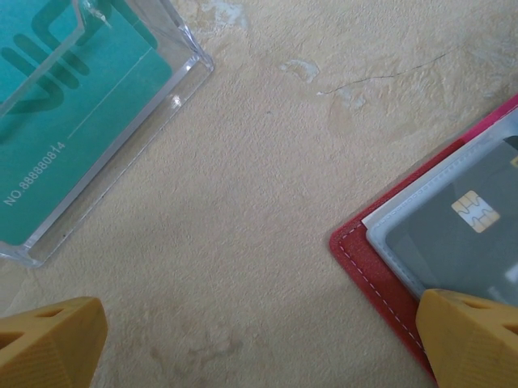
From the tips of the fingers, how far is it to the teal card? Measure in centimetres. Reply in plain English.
Distance is 8.9 centimeters.

